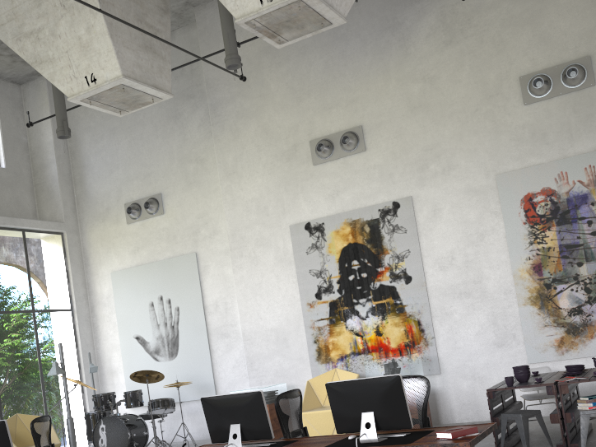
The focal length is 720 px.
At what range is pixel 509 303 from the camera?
11.5 m

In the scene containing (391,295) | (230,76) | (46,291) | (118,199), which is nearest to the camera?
(391,295)

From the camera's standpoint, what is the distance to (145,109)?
15788 millimetres

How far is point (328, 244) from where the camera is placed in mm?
13046

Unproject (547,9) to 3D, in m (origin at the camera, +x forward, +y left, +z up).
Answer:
(11.72, -3.81, 3.24)

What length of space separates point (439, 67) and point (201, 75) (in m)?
5.14

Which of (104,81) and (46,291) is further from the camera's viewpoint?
(46,291)

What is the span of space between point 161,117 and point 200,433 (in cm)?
672

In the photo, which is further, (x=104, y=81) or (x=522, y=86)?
(x=522, y=86)

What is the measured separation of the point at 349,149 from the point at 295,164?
113 cm

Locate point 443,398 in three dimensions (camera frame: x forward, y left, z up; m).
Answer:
(11.88, -2.41, -2.89)

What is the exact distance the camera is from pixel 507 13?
11990mm

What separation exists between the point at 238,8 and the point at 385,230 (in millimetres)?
4657

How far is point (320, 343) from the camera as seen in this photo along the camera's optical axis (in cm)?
1295

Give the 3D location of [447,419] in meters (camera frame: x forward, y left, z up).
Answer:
(11.81, -2.47, -3.23)

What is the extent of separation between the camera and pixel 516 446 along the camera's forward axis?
351 inches

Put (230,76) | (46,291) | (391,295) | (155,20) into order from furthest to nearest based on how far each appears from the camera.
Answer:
1. (46,291)
2. (230,76)
3. (391,295)
4. (155,20)

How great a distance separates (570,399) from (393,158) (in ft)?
17.3

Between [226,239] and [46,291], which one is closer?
[226,239]

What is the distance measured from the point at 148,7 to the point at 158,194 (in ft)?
15.8

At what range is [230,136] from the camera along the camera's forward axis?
14200 mm

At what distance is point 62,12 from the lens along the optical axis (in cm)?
1071

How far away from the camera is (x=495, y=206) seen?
11789 mm
